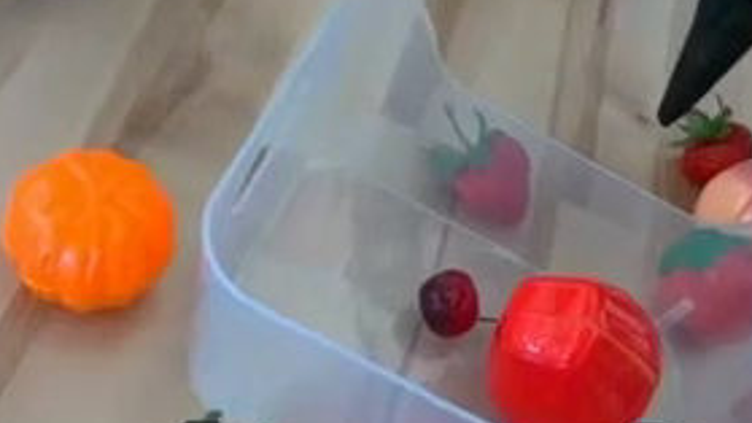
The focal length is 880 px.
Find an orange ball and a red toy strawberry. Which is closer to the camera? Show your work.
Orange ball: at (90, 214), depth ≈ 26.3 cm
Red toy strawberry: at (712, 146), depth ≈ 40.4 cm
Compare the depths: 26.3 < 40.4
Answer: orange ball
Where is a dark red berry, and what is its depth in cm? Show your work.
Location: (451, 289)
Edge pixels: (448, 270), (448, 338)
Size in pixels = 338 - 270 = 68 px
True size ≈ 2.4 cm
Distance = focal length * true size / size in pixels = 880 * 2.4 / 68 = 31.1 cm
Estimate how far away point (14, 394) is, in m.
0.265
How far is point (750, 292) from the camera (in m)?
0.340
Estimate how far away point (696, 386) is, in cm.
35.2
